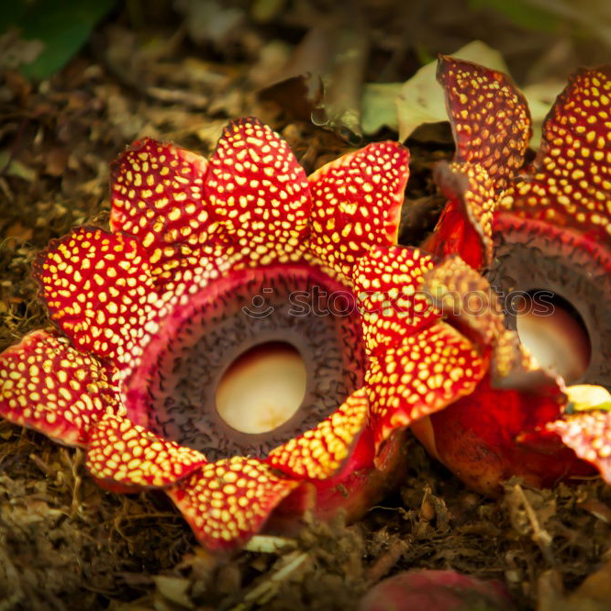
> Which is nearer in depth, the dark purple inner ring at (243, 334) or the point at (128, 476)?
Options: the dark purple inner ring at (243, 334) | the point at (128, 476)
the point at (128, 476)
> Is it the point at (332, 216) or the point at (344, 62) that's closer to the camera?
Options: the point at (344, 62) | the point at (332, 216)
the point at (332, 216)
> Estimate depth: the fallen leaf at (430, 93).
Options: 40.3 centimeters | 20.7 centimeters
40.3 centimeters
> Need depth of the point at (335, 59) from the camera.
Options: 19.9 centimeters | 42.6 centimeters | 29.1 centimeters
42.6 centimeters
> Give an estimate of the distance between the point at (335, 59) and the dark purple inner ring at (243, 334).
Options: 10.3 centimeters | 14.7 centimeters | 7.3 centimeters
10.3 centimeters
